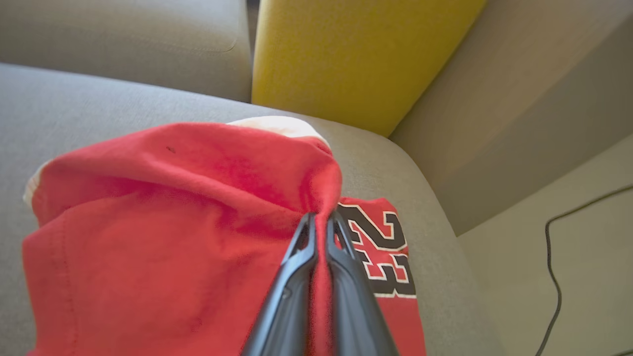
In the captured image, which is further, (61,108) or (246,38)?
(246,38)

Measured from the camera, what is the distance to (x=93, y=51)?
1.210 feet

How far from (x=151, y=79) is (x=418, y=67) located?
0.45 meters

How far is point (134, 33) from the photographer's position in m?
0.39

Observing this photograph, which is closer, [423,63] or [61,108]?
[61,108]

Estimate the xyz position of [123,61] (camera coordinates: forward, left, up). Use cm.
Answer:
(38.6, 31.7, 22.5)

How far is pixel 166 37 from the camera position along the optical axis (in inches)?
16.27

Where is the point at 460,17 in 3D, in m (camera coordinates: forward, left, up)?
(0.336, -0.203, 0.258)

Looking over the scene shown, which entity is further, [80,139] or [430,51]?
[430,51]

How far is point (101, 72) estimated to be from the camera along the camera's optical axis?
1.248ft

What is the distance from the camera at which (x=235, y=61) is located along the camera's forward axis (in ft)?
1.51

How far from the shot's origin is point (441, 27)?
34.9 centimetres

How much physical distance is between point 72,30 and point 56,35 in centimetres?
2.5

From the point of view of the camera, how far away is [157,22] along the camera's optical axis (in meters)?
0.42

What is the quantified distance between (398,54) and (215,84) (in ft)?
1.07

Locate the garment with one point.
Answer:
(173, 212)

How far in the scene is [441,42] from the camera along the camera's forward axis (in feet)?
1.20

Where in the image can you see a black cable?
(549, 255)

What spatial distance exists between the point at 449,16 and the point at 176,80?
1.467 ft
